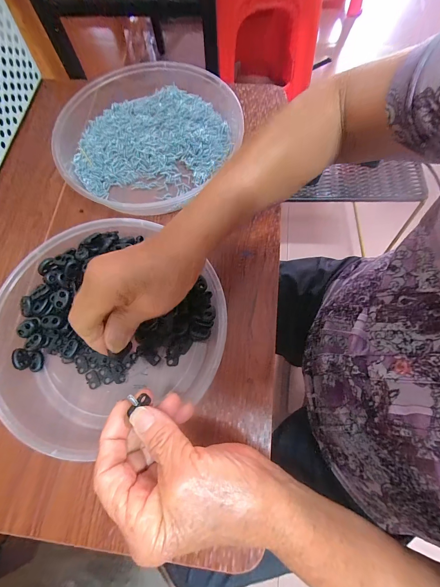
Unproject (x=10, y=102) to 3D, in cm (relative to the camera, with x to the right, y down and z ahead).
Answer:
(-29.5, -26.8, 38.3)

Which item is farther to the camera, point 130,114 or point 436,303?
point 130,114

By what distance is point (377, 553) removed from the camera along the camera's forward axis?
174 millimetres

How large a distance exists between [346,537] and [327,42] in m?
2.086

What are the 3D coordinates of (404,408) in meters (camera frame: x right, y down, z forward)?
(0.144, 0.090, 0.206)

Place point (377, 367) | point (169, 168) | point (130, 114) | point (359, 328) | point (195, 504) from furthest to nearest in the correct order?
1. point (130, 114)
2. point (169, 168)
3. point (359, 328)
4. point (377, 367)
5. point (195, 504)

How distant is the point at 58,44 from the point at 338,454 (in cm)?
101.4

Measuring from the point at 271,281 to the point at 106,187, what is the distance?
0.814 ft

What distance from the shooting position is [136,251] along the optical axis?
0.649 feet

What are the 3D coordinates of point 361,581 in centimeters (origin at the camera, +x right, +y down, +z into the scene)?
(8.7, 17.7, 15.6)

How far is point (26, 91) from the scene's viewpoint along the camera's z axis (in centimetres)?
40.8

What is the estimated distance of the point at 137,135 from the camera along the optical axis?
382 millimetres

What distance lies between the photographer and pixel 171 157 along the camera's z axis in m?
0.366

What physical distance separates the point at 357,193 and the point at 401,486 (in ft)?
1.835

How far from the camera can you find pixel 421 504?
232 millimetres

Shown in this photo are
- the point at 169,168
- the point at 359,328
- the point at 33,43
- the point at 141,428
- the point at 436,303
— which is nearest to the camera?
the point at 141,428

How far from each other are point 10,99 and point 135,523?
52.7 cm

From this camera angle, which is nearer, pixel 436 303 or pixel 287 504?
pixel 287 504

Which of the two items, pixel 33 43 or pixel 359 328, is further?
pixel 33 43

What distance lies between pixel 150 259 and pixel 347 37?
7.249 ft

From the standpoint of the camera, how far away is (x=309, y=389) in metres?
0.353

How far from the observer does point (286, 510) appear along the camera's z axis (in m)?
0.148

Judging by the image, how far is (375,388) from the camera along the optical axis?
23.0 cm
